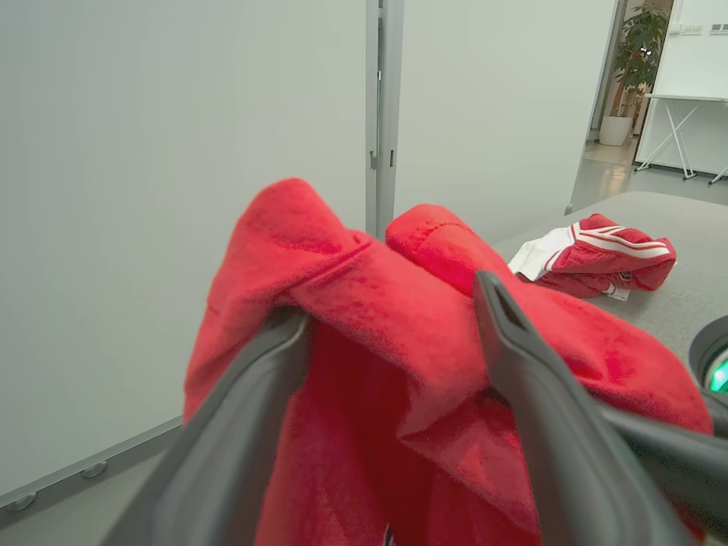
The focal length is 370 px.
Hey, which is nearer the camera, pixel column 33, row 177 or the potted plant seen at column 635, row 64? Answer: pixel column 33, row 177
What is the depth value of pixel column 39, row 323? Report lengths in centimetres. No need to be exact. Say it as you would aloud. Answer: forty-nine centimetres
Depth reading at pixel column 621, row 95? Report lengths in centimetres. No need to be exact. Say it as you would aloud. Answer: three hundred eighty-six centimetres
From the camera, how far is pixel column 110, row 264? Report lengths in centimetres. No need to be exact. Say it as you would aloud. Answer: fifty-one centimetres
